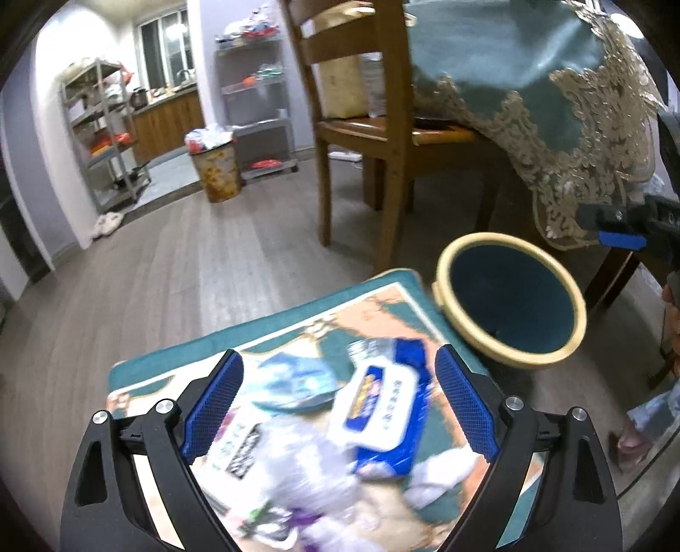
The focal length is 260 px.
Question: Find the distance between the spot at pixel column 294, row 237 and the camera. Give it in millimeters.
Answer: 911 mm

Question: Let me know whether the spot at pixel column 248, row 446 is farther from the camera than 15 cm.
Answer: yes

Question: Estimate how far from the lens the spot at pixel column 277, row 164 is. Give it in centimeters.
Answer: 134.8 cm

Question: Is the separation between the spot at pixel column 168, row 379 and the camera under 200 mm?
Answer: no

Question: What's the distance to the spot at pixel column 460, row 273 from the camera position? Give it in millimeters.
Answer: 423 mm

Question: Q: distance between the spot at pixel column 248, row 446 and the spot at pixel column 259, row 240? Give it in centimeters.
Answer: 80.8 cm

